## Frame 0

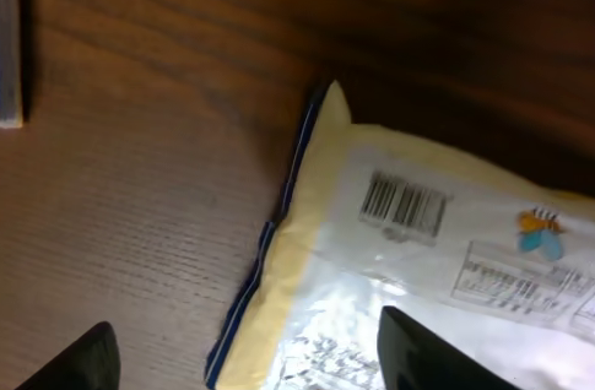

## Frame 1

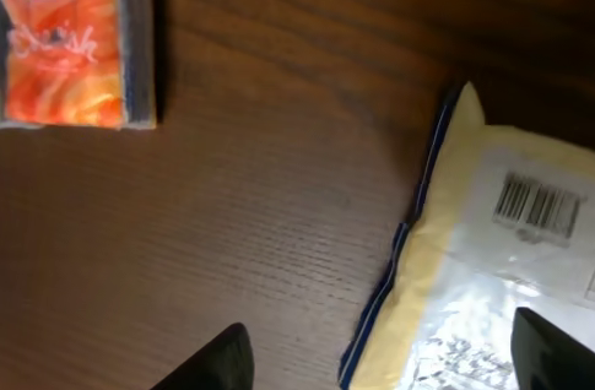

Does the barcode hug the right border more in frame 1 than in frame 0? yes
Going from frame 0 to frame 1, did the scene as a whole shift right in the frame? yes
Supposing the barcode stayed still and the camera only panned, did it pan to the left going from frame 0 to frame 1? yes
